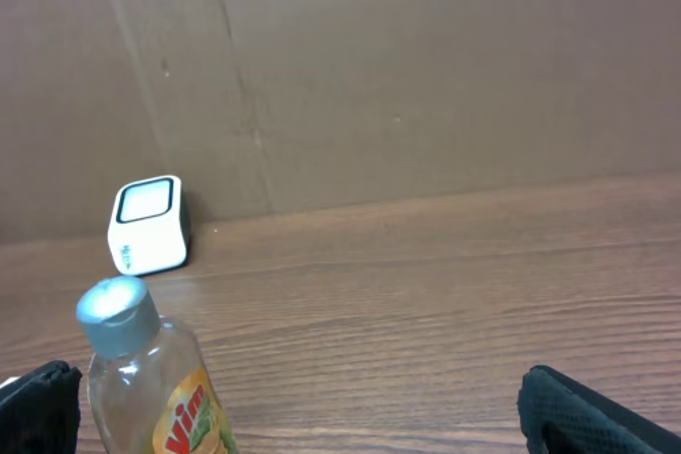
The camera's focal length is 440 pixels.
Operator: whats the distance gripper tips -> the bottle at (156, 408)
(A) 29mm
(B) 62mm
(C) 288mm
(D) 134mm
Robot: (D) 134mm
